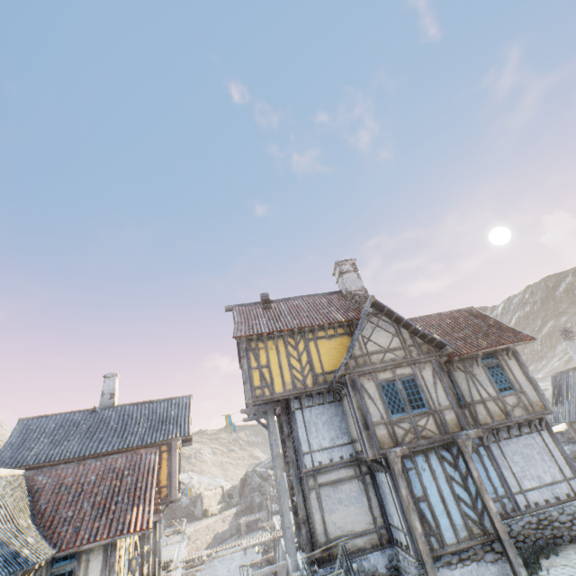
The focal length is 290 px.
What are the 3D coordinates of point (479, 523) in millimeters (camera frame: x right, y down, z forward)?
(6371, 7840, 9594)

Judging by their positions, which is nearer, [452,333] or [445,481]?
[445,481]

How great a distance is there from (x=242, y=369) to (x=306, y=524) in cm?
647

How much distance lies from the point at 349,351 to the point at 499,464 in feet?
25.3

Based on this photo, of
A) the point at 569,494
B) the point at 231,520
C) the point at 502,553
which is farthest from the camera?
the point at 231,520

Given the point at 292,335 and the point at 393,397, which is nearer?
the point at 393,397

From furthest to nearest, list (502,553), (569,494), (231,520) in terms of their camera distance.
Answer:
(231,520), (569,494), (502,553)

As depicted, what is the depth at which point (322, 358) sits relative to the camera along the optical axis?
1397 cm

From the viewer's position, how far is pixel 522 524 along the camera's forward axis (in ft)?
34.9

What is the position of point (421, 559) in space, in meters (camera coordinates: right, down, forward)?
(4.10, 8.33, 8.84)

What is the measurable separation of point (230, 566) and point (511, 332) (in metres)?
34.3

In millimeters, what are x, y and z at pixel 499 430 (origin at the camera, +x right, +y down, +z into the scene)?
(8920, 6029, 12172)

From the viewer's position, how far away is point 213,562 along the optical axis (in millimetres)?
32094

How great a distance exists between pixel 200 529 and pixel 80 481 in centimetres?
3150

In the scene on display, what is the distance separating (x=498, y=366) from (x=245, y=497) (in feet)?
164

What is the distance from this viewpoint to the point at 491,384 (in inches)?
507

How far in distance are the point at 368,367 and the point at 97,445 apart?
16.2 meters

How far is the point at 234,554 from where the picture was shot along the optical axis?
33031 millimetres

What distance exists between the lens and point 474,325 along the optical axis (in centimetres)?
1536

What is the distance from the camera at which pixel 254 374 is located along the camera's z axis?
522 inches

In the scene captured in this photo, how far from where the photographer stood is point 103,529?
1100cm

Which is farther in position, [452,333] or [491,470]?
[452,333]

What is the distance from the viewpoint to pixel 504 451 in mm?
12047
